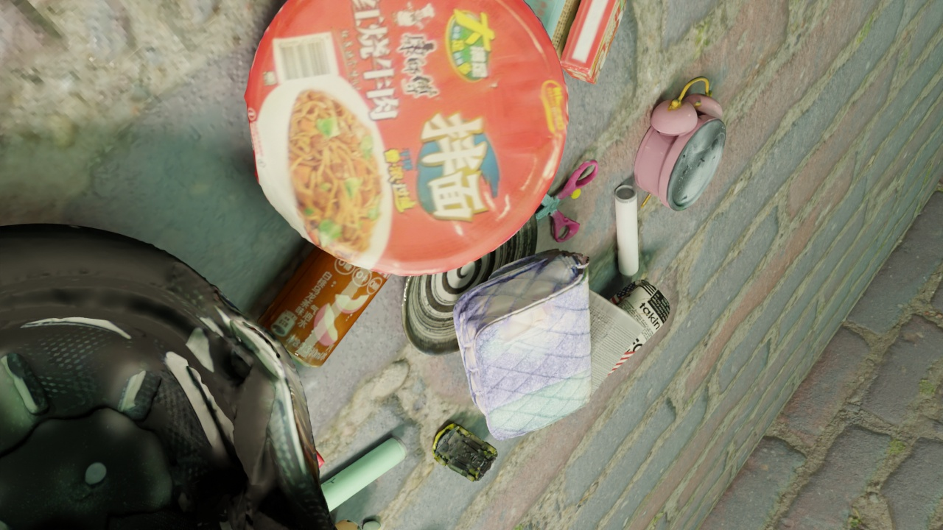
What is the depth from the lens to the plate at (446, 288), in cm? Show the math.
Edge pixels: (401, 315), (535, 248)
Actual span across the view ≈ 14.3 cm
Span in pixels = √((535 − 401)² + (315 − 248)²) = 150 px
Focal length ≈ 680 px
Depth = focal length × actual span / span in pixels = 680 × 14.3 / 150 = 64.8 cm
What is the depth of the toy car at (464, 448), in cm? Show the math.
Edge pixels: (434, 435), (490, 468)
Actual span across the view ≈ 7.5 cm
Span in pixels = √((490 − 434)² + (468 − 435)²) = 65 px
Depth = focal length × actual span / span in pixels = 680 × 7.5 / 65 = 78.5 cm
